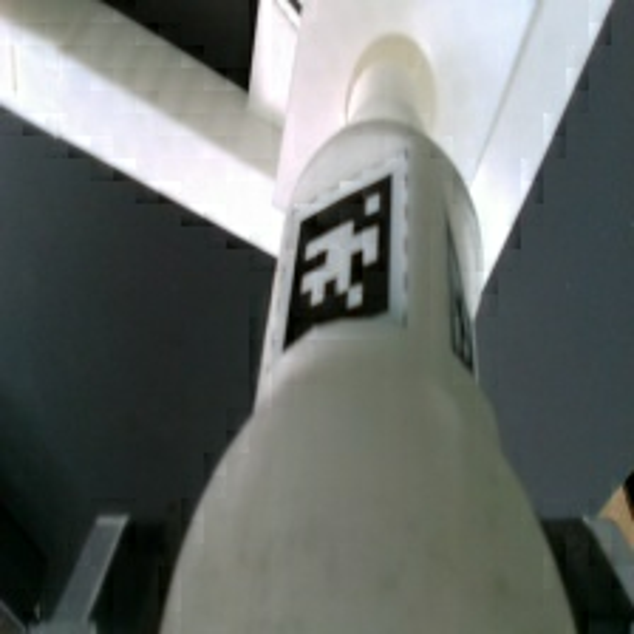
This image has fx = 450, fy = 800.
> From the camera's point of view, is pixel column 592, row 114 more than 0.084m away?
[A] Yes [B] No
A
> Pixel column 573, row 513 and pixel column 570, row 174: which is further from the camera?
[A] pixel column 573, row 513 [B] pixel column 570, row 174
A
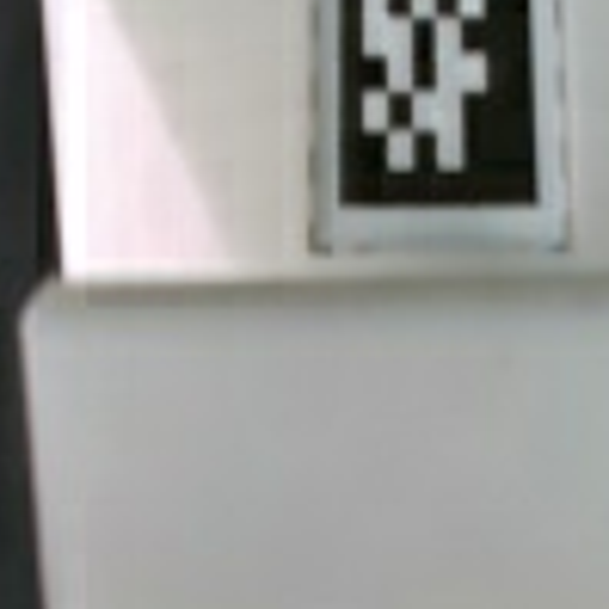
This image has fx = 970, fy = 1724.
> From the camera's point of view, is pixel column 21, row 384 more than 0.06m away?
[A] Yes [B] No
A
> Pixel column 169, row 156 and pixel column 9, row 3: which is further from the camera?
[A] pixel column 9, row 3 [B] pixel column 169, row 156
A
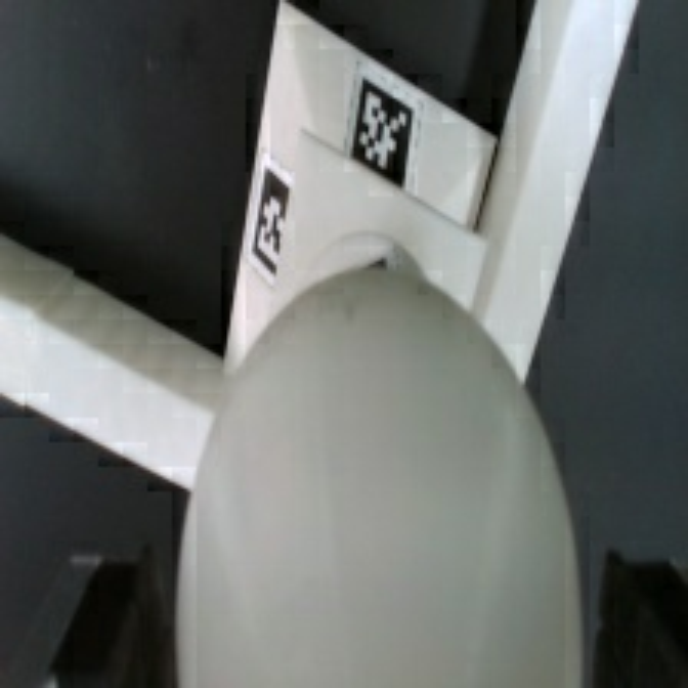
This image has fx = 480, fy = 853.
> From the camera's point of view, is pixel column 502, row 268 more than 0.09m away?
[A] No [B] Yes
B
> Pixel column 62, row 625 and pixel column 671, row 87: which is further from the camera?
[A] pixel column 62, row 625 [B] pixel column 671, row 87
B
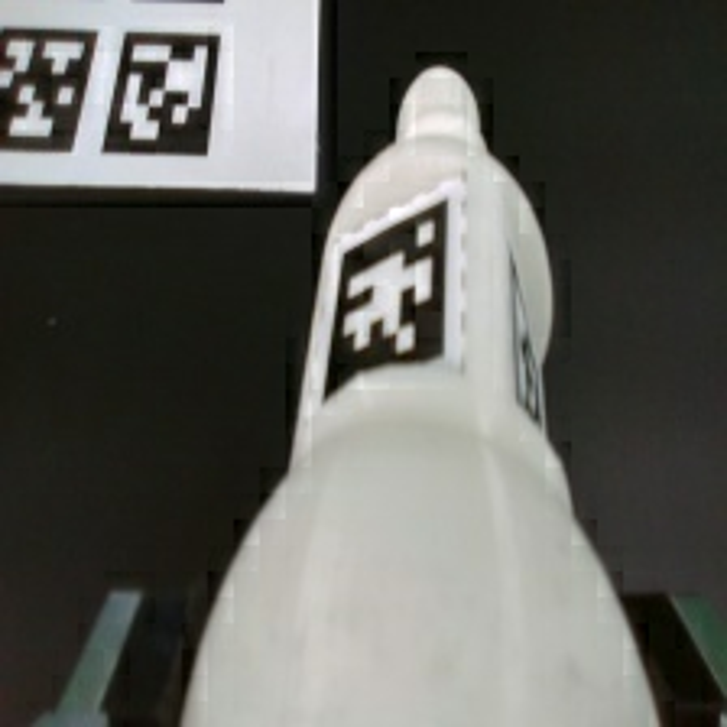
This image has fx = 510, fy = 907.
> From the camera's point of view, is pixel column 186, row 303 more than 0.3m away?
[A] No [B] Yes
A
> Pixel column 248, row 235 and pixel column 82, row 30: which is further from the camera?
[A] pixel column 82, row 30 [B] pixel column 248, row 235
A
